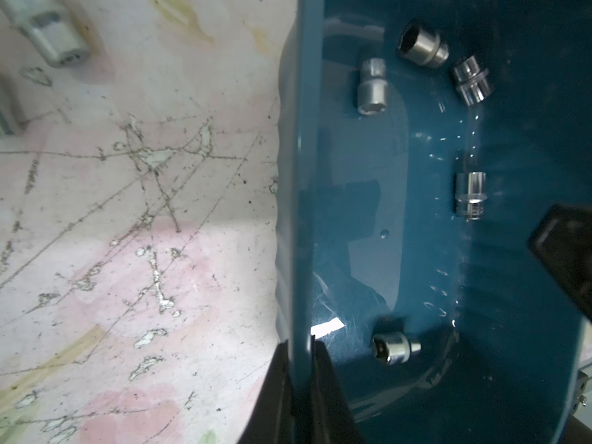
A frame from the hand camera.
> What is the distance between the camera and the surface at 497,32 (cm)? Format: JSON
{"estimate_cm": 13.6}
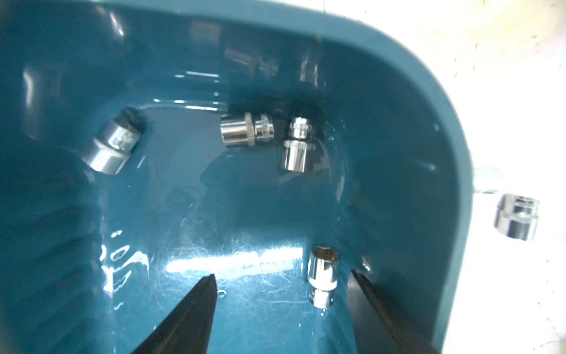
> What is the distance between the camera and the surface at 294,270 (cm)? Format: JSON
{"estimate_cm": 12.6}
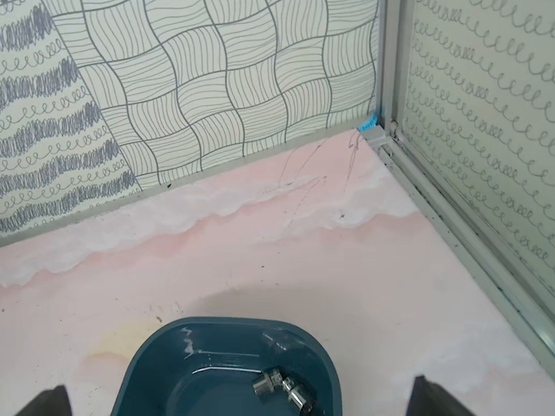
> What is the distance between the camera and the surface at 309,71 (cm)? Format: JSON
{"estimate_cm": 51.2}
